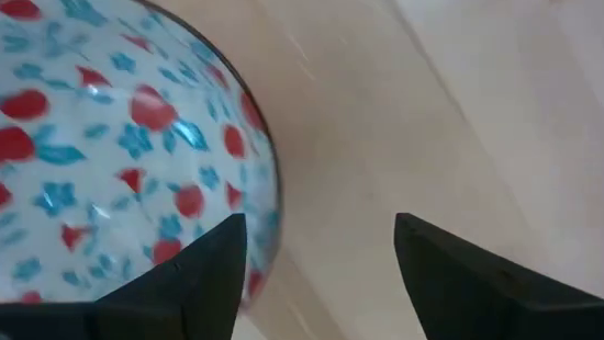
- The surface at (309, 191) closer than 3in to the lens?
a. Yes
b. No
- b
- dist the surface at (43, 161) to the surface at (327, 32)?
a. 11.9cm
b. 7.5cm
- a
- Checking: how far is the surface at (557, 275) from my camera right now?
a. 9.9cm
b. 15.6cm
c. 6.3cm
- b
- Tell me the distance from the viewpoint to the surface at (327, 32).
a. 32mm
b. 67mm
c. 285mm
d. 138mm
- d
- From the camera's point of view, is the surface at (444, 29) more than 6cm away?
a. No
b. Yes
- b
